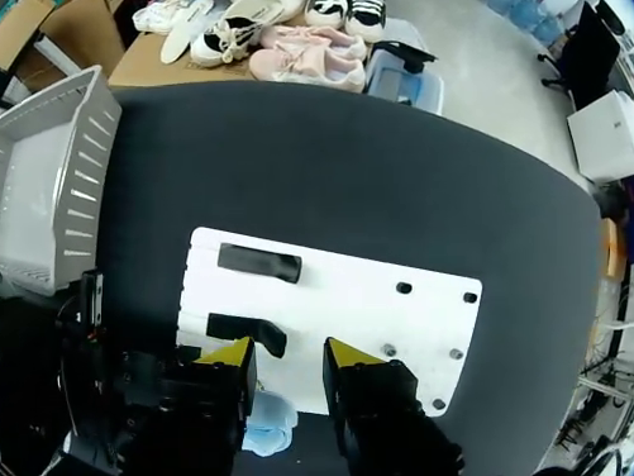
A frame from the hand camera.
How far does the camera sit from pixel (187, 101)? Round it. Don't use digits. twenty-five centimetres
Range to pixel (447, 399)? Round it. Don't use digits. twenty-three centimetres
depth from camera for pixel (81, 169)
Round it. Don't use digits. nineteen centimetres
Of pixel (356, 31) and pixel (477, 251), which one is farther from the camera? pixel (356, 31)
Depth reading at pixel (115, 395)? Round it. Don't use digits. ten centimetres
